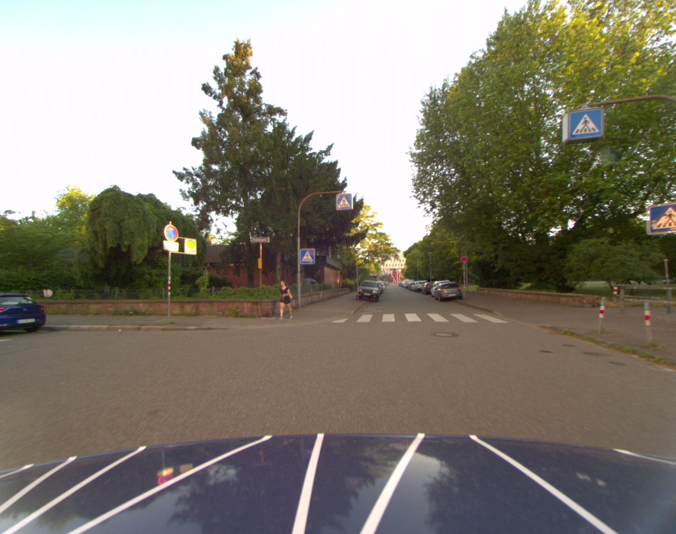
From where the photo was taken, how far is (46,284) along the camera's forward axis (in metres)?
17.8

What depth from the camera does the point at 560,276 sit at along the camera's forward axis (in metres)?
18.8

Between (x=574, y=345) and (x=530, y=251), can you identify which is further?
(x=530, y=251)

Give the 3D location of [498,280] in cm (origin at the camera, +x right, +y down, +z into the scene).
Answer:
(1606, 142, 3091)

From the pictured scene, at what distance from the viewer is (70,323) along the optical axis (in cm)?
1159

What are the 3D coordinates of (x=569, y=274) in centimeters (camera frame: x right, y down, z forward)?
(1319, 47, 1781)

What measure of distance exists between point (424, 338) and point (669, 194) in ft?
55.1

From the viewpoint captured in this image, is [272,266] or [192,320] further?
[272,266]

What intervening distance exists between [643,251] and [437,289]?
12362 mm

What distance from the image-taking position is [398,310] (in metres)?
17.4

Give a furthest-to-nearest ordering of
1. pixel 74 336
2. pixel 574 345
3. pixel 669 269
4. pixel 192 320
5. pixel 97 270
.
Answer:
1. pixel 669 269
2. pixel 97 270
3. pixel 192 320
4. pixel 74 336
5. pixel 574 345

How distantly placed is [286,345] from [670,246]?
1933 centimetres

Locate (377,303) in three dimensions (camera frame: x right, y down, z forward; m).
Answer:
(2.99, 2.90, 23.24)

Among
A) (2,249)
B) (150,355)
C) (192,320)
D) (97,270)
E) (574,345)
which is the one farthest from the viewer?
(2,249)

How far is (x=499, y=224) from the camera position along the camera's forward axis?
2522 centimetres

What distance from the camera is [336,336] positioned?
8894 millimetres

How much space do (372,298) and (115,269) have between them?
1758cm

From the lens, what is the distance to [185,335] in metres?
9.58

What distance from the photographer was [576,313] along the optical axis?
1266cm

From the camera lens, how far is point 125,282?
1571 cm

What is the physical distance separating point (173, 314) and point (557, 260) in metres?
20.9

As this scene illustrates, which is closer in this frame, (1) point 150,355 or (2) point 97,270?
(1) point 150,355

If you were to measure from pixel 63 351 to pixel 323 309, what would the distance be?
11.9 m
